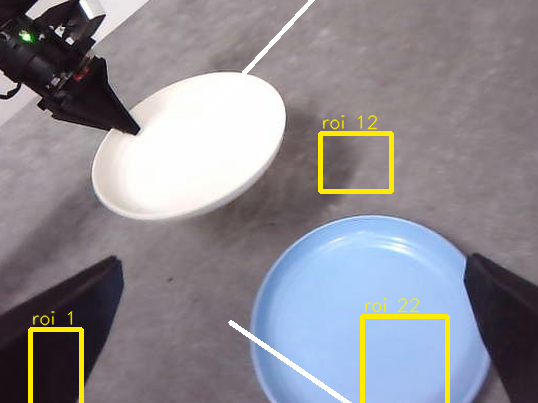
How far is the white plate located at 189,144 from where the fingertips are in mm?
368 millimetres
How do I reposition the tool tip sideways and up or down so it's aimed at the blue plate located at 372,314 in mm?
right 69 millimetres, down 205 millimetres
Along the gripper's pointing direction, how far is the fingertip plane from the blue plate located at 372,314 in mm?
229 millimetres
